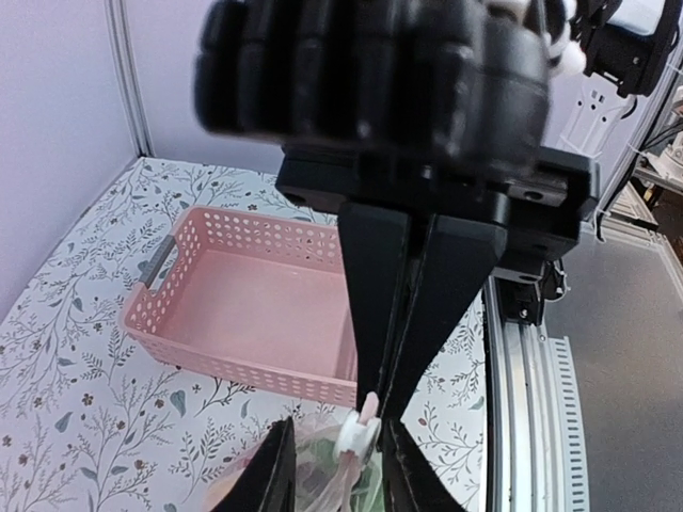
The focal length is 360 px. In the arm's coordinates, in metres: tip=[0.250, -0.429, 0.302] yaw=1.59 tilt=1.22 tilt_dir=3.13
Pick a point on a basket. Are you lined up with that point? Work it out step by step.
Basket: at (248, 308)
Where the gripper would land if lowered vertically: (313, 506)
Error right in the image: about -0.096 m
Error up in the image: about 0.242 m
Image right, in the arm's axes = (cos(yaw), sin(yaw)) = (cos(1.59), sin(1.59)) = (-0.019, 1.000)
Image up, in the arm's axes = (-sin(yaw), cos(yaw)) = (-1.000, -0.019)
Move = error right * image right + error up * image up = -0.096 * (-0.019, 1.000) + 0.242 * (-1.000, -0.019) = (-0.240, -0.101) m
Goal = tip + move = (0.250, -0.429) + (-0.240, -0.101) = (0.010, -0.530) m
Distance to move = sqrt((-0.240)^2 + (-0.101)^2) = 0.260 m
Lined up (within 0.02 m)? 0.260 >= 0.02, so no
